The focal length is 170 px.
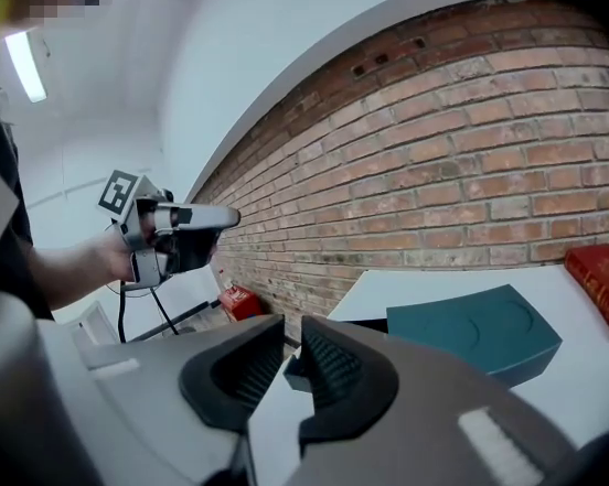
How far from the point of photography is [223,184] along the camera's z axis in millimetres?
1051

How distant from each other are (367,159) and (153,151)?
2741 millimetres

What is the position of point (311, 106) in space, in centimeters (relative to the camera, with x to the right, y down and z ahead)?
(3.1, -47.3, 47.5)

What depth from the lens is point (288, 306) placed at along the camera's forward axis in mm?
1011

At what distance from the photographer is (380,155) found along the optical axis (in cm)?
41.7

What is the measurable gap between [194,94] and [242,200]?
76.4cm

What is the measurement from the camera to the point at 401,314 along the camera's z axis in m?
0.250

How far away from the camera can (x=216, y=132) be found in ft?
2.124

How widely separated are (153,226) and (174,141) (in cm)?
173.5

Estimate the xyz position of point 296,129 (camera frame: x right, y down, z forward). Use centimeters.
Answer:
(-2.7, -42.9, 54.9)

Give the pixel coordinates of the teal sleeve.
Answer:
(479, 333)

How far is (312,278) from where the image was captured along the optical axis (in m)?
0.772

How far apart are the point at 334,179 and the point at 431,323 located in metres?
0.478

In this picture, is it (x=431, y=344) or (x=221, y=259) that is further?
(x=221, y=259)

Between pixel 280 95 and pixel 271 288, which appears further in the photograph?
pixel 271 288

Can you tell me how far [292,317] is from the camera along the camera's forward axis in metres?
1.029

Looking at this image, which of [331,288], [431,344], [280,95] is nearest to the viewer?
[431,344]

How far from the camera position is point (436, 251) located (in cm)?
40.3
